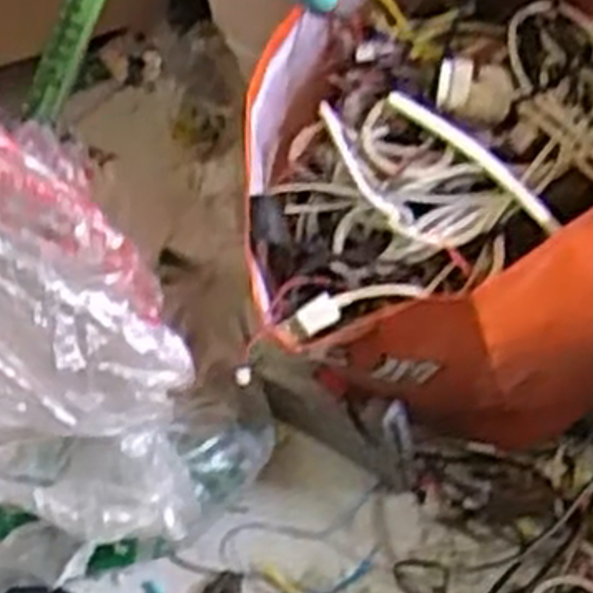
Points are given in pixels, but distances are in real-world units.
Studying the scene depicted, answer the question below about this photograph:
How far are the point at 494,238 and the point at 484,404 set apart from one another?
0.104 m

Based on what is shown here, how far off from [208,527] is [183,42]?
0.370 metres

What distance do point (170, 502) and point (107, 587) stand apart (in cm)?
14.4

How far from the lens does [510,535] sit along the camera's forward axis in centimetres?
73.4

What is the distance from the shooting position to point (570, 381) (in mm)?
703

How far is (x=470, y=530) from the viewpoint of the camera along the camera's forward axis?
74.0cm

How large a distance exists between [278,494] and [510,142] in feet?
0.830

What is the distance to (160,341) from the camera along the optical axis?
0.581 m

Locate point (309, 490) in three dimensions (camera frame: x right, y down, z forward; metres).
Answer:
(0.008, 0.120, 0.764)

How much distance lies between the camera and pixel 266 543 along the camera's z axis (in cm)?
73.4

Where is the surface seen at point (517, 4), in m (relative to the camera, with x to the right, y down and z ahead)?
(0.128, -0.169, 0.738)

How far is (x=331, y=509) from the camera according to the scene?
2.477 ft

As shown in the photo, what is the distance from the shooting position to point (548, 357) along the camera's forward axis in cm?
66.1

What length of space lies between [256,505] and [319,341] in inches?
7.67

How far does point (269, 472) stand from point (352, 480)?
0.052 m

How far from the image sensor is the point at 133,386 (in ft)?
1.886

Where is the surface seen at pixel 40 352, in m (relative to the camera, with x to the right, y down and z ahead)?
(-0.114, 0.025, 0.554)

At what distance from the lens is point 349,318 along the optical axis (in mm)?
591
